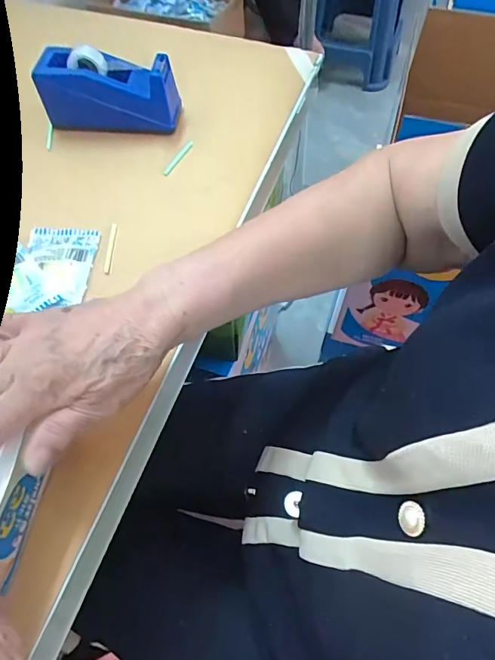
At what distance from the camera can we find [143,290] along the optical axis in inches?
11.47

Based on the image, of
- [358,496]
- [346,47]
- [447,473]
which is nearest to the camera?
[447,473]

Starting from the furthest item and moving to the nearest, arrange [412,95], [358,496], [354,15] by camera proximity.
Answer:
[354,15] → [412,95] → [358,496]

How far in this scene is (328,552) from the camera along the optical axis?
27.4 cm

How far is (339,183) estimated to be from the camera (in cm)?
33.0

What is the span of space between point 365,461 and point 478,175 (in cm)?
19.3

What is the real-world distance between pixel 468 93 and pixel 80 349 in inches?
25.39

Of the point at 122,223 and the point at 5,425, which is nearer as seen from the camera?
the point at 5,425

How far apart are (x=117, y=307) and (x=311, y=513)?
195 millimetres

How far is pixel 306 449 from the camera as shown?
380 millimetres

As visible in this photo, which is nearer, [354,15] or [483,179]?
[483,179]

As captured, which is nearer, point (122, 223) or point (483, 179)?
point (483, 179)

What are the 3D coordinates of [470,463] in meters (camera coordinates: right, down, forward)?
(0.100, 0.060, 0.196)

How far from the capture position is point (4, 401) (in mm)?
252

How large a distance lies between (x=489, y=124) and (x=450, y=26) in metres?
0.378

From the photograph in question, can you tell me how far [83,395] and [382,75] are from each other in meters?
1.685

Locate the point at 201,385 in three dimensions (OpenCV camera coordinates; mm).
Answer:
(-57, 69, 540)

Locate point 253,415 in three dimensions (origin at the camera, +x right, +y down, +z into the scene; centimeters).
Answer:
(0.7, 9.5, 48.1)

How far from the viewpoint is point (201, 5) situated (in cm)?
124.4

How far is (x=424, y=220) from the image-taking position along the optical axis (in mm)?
310

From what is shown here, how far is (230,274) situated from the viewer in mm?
300

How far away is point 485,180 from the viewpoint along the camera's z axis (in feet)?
0.844

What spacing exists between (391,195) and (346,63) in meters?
1.564
